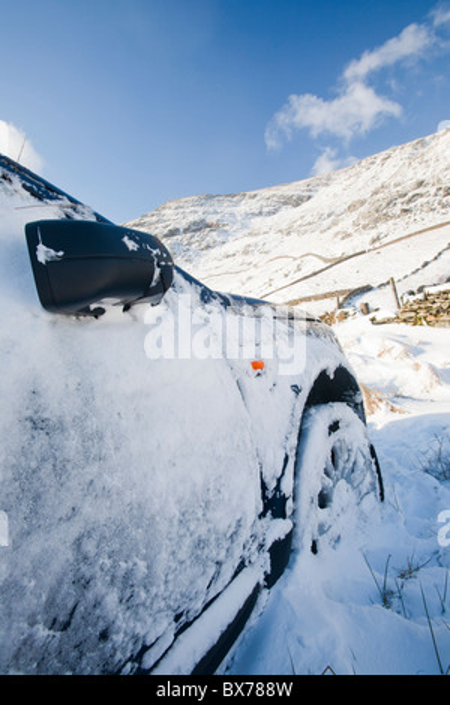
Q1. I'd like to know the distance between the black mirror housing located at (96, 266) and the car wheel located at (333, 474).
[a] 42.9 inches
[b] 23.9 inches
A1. a

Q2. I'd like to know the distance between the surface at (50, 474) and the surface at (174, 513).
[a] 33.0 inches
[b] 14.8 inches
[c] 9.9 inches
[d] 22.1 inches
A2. c

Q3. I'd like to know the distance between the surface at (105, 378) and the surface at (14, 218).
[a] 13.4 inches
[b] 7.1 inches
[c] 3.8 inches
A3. a

